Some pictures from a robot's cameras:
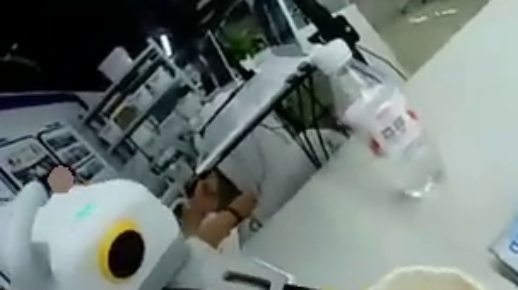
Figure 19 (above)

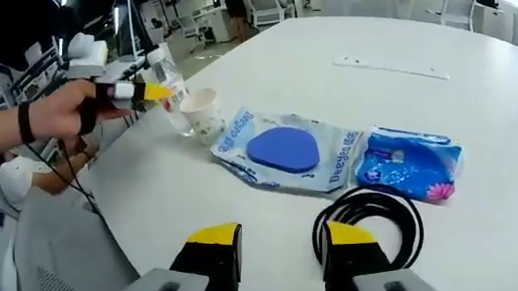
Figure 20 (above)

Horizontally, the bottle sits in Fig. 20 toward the left.
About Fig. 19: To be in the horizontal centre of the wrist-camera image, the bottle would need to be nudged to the left.
